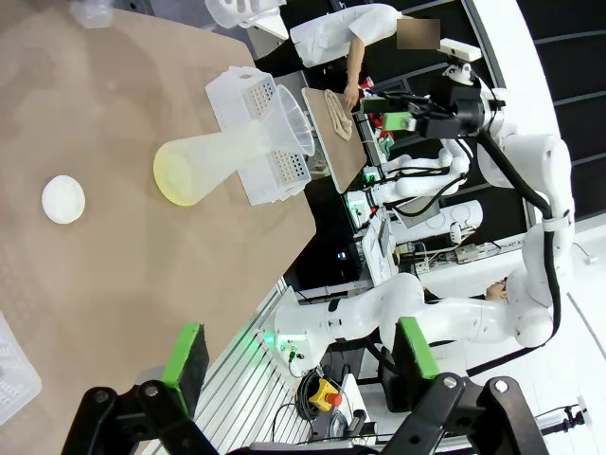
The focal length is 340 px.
- Looking at this photo, what's the depth of pixel (148, 155)? Reply in plain English.
- Pixel (148, 155) is at a depth of 45.8 cm.
- camera to pixel (264, 217) distance pls
Reply in plain English.
- The camera is separated from pixel (264, 217) by 73.7 cm.
- depth of pixel (381, 266)
Reply in plain English.
- Pixel (381, 266) appears at a camera distance of 213.6 cm.
- Between pixel (394, 112) and pixel (381, 266), what's the distance? Reply in plain English.
- Pixel (394, 112) and pixel (381, 266) sit about 177.8 cm from each other.
- Please estimate how far pixel (263, 249) lies from pixel (6, 267). Reply in plain English.
- Measured point to point, pixel (263, 249) and pixel (6, 267) are 50.3 cm apart.
- Find the distance between pixel (224, 95) and the camera. Reply in plain English.
- Measured from the camera, pixel (224, 95) is 62.6 cm away.
- How far off is pixel (6, 267) from whoever took this picture? Reply in plain English.
- Looking through the camera, pixel (6, 267) is about 23.6 cm away.
- Estimate the camera's range to pixel (263, 249). Reply in plain English.
- The range from the camera to pixel (263, 249) is 69.7 cm.
